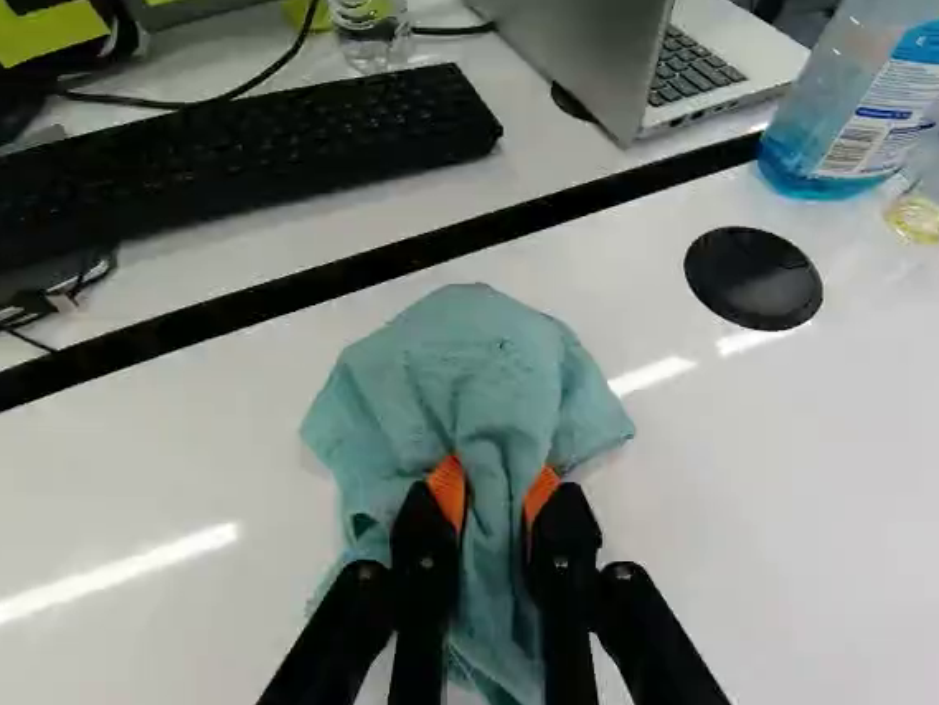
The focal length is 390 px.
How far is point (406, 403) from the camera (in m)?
0.159
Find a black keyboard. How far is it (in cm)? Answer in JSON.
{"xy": [228, 157], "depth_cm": 26.9}
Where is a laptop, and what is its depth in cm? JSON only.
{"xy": [622, 58], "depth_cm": 26.5}
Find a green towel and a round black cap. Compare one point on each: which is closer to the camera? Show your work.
Green towel: at (476, 367), depth ≈ 15.0 cm
Round black cap: at (754, 278), depth ≈ 26.3 cm
Compare the depths: 15.0 < 26.3
Answer: green towel
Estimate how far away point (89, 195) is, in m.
0.255
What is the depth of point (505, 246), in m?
0.279
